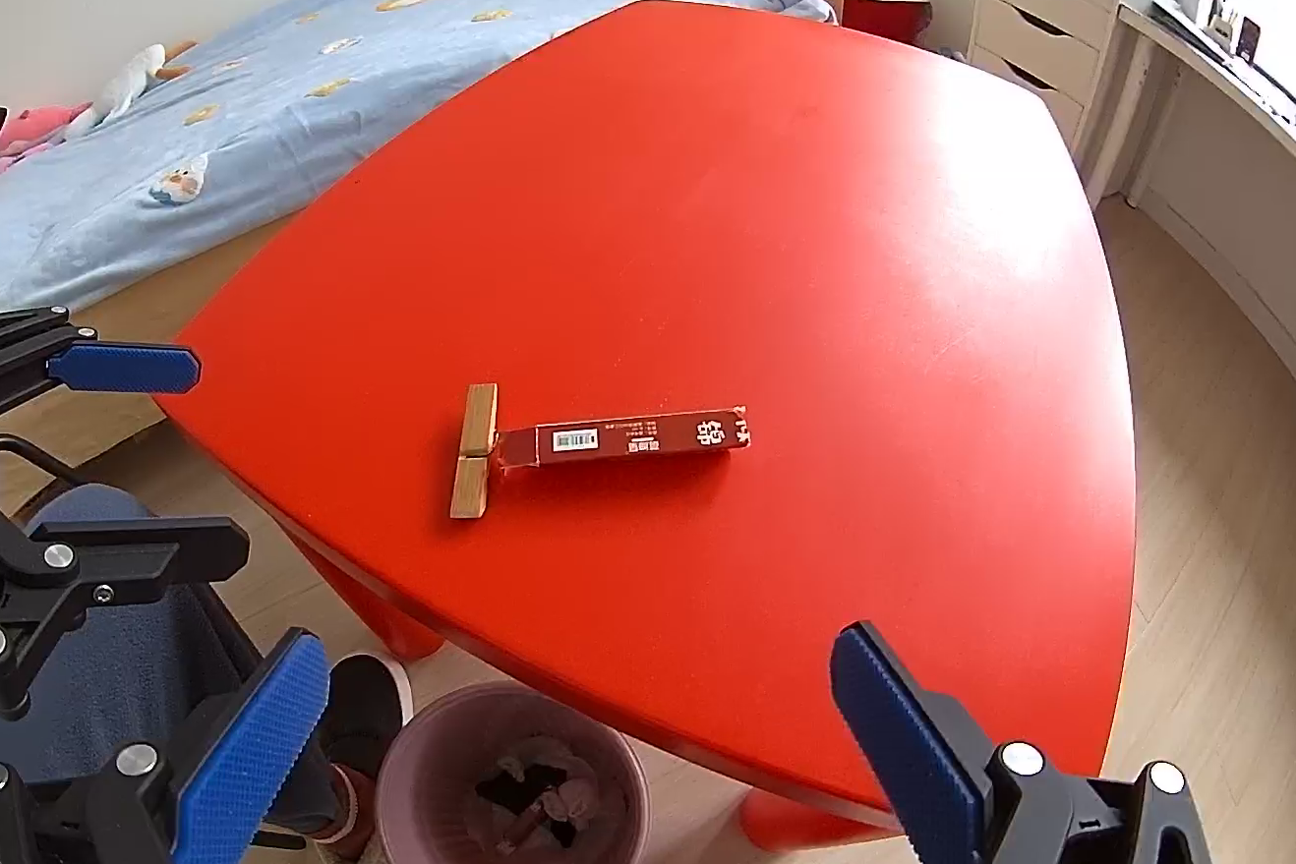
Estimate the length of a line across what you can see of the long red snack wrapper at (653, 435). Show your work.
Actual span ≈ 9.3 cm
Endpoints: (496, 449), (747, 427)
Span in pixels = √((747 - 496)² + (449 - 427)²) = 252 px
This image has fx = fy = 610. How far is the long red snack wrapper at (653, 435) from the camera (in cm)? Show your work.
Depth = focal length × actual span / span in pixels = 610 × 9.3 / 252 = 22.5 cm
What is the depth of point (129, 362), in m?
0.17
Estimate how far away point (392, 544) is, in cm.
22.2
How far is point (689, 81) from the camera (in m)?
0.43
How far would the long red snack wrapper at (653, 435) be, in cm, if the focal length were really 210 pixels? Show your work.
Depth = focal length × actual span / span in pixels = 210 × 9.3 / 252 = 7.8 cm
